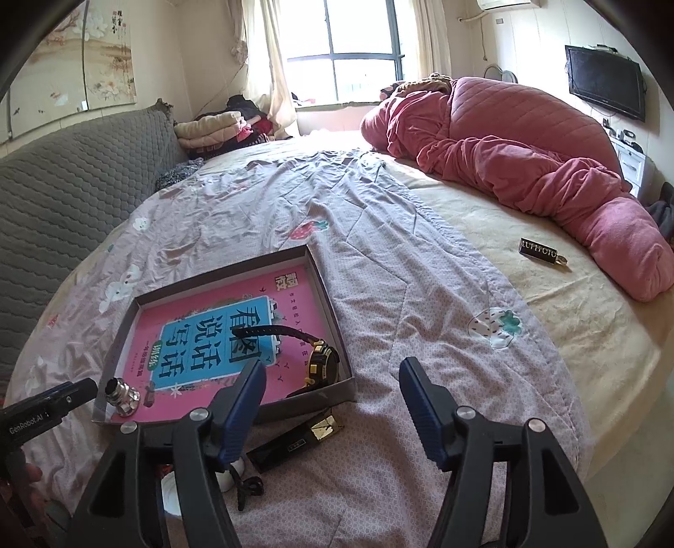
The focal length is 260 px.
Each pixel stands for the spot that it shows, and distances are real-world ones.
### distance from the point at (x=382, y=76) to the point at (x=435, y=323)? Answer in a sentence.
They're about 364.5 cm apart.

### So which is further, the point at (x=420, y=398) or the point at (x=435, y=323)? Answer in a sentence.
The farther one is the point at (x=435, y=323).

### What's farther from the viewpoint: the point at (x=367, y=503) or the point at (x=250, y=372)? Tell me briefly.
Probably the point at (x=367, y=503).

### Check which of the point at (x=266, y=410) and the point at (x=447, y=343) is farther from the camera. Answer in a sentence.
It would be the point at (x=447, y=343).

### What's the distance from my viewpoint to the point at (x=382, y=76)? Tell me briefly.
243.3 cm from the camera.

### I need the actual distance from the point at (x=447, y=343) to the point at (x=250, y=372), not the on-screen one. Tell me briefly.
About 21.6 cm apart.

